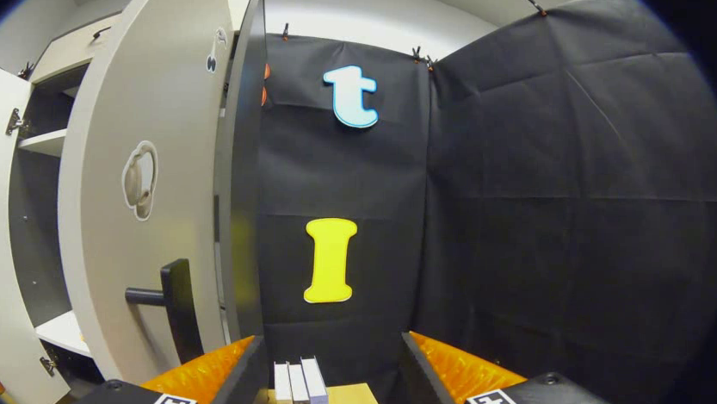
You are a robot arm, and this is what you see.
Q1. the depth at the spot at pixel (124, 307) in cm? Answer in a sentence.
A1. That's 9.0 cm.

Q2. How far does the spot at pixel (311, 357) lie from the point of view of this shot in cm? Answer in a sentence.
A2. The spot at pixel (311, 357) sits about 75.1 cm away.

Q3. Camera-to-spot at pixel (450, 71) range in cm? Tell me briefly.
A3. About 86.9 cm from the camera.

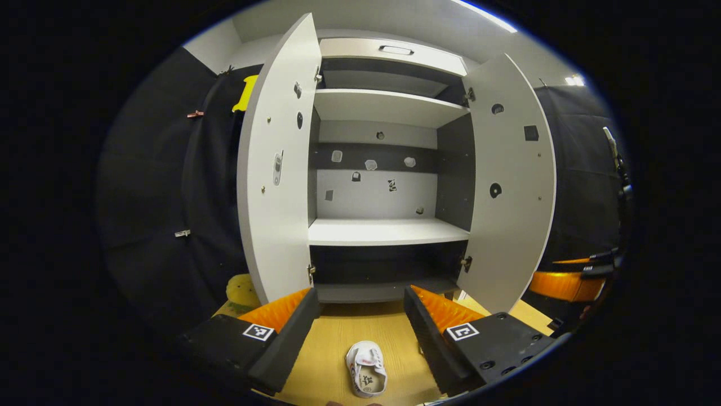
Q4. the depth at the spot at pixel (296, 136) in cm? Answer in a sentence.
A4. That's 30.7 cm.

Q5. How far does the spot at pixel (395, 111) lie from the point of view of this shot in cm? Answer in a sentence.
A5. The spot at pixel (395, 111) sits about 53.7 cm away.

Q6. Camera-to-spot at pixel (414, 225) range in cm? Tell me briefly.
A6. About 55.9 cm from the camera.

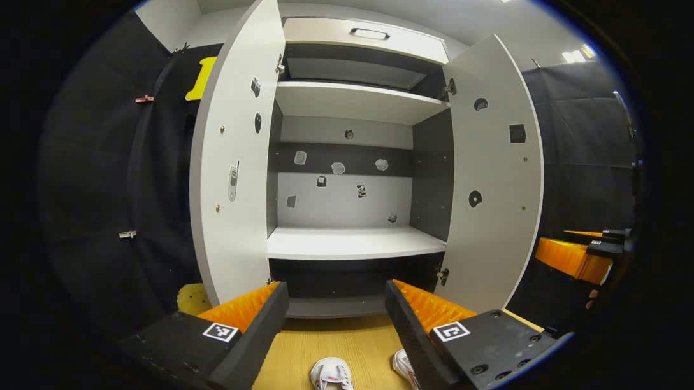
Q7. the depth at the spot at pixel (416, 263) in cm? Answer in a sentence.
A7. That's 63.1 cm.

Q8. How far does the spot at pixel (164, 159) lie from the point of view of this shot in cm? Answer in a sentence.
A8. The spot at pixel (164, 159) sits about 59.5 cm away.

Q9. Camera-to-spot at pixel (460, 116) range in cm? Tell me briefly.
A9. About 42.1 cm from the camera.

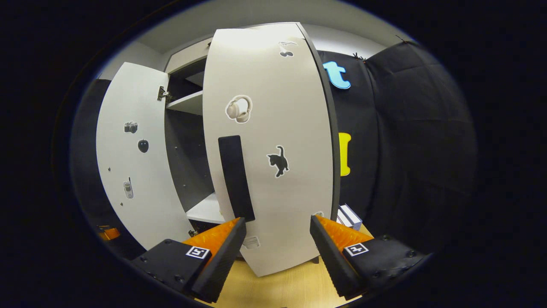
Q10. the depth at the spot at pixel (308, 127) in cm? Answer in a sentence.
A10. That's 27.2 cm.

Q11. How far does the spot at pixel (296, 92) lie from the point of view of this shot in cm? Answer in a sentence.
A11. The spot at pixel (296, 92) sits about 25.8 cm away.

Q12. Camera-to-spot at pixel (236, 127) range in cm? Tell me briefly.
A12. About 24.0 cm from the camera.

